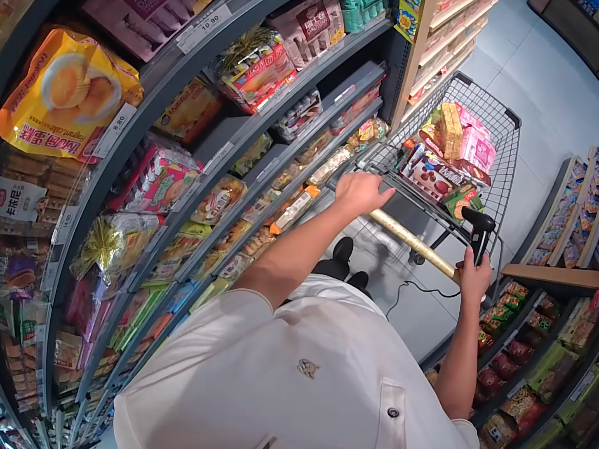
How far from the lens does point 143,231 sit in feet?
1.720

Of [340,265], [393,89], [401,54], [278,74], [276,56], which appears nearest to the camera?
[276,56]

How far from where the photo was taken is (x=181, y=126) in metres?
0.557

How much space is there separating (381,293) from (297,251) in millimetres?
1130

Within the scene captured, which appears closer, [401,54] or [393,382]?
[393,382]

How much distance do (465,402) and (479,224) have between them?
381 millimetres

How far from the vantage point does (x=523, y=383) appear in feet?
1.712

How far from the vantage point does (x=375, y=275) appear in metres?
1.390

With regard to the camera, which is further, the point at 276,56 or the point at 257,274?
the point at 276,56

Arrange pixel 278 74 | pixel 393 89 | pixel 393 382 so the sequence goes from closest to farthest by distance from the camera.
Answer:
1. pixel 393 382
2. pixel 278 74
3. pixel 393 89

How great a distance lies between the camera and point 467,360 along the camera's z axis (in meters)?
0.359

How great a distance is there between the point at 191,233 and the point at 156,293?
13.15 inches

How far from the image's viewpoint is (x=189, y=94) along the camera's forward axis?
1.596 ft

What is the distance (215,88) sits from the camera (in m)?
0.551

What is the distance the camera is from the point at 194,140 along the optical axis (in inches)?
24.74

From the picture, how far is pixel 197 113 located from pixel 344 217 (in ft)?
1.462

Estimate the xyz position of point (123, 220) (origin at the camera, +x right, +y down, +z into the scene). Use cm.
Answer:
(-38.5, -0.9, 45.7)

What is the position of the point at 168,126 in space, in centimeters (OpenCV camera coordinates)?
(-31.4, -23.3, 51.5)

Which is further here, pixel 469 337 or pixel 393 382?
pixel 469 337

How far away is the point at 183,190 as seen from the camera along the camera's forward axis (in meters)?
0.571

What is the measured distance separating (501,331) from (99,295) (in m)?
1.755

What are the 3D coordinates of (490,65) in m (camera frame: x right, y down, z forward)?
(1.396, -1.198, 1.194)

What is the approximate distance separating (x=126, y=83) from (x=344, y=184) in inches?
17.89
